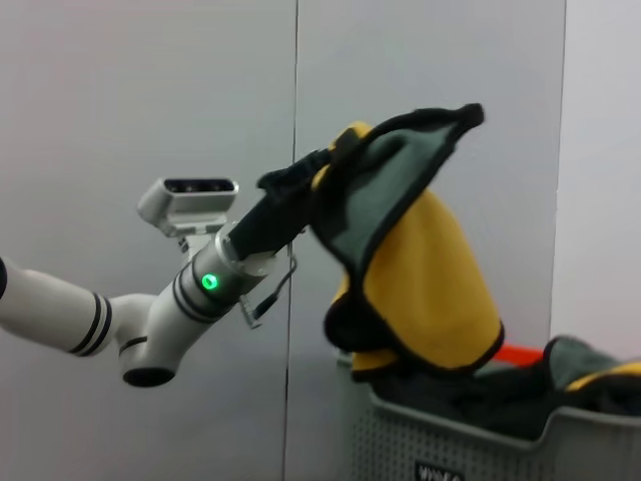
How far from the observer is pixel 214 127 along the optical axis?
0.794 m

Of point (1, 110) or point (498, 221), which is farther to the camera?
point (498, 221)

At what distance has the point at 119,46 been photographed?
767 millimetres

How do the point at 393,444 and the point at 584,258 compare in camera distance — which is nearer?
the point at 393,444

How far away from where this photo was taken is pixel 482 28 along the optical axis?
881 mm

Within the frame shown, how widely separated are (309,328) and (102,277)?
0.274 m

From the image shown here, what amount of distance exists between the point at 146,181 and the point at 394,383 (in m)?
0.397

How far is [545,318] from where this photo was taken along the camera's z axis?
88.6cm

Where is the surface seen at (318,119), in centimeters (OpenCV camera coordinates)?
(-1.1, -16.7, 82.5)

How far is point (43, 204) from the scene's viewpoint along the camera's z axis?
74.6 centimetres

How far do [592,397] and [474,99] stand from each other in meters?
0.469

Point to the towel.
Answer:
(421,261)

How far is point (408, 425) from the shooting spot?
1.988 ft

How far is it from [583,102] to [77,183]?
68.6 centimetres

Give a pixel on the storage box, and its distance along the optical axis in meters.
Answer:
(481, 441), 0.549 meters

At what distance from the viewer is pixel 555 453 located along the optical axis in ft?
1.661

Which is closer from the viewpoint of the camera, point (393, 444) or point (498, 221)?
point (393, 444)

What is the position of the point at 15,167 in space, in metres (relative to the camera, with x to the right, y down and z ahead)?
(-0.375, -0.090, 0.737)

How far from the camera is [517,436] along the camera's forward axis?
1.759 feet
